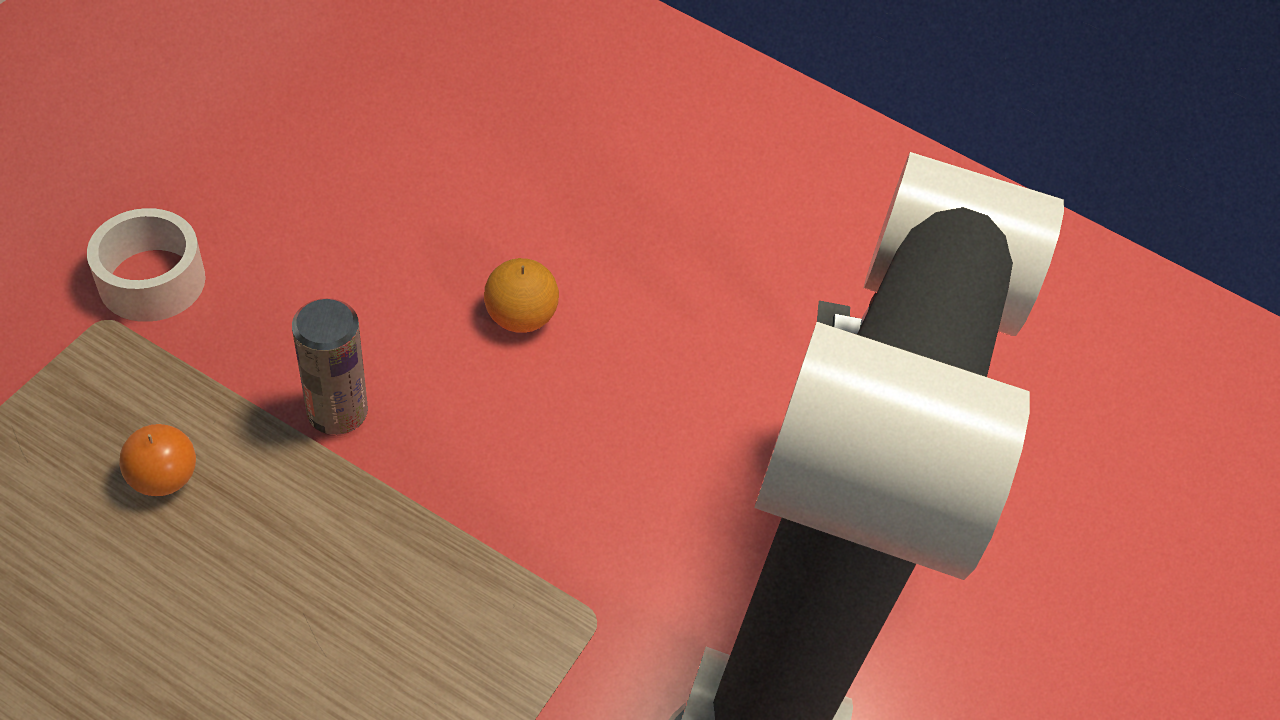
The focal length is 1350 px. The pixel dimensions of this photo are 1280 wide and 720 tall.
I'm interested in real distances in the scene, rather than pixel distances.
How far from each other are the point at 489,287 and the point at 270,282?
215 millimetres

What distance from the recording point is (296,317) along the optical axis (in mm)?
1092

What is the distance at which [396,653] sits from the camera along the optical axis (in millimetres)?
1072

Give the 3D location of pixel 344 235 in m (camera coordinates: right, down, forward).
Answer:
(-0.288, -0.121, 1.320)

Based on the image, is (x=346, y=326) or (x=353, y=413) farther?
(x=353, y=413)

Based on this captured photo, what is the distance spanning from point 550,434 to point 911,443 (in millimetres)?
606

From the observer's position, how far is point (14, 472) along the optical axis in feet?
3.71

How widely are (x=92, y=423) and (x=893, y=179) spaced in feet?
2.72

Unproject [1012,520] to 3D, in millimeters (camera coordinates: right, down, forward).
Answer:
(332, 143, 1207)

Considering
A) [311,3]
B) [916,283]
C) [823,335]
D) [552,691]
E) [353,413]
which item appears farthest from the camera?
[311,3]

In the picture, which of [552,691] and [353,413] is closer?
[552,691]

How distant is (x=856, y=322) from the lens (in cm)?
109.2

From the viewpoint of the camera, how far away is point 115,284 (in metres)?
1.20

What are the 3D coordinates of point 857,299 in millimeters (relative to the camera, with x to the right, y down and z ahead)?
(215, -60, 1339)

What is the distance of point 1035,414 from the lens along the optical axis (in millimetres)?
1278

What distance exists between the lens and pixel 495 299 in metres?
1.23

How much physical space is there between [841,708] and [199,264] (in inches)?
27.79

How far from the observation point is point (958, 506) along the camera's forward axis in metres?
0.64

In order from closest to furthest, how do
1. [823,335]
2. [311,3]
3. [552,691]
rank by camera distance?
1. [823,335]
2. [552,691]
3. [311,3]

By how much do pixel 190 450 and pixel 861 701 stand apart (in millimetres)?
586

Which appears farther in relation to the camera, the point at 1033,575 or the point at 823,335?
the point at 1033,575

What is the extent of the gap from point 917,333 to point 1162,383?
692 mm

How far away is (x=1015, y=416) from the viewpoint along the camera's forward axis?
2.131ft
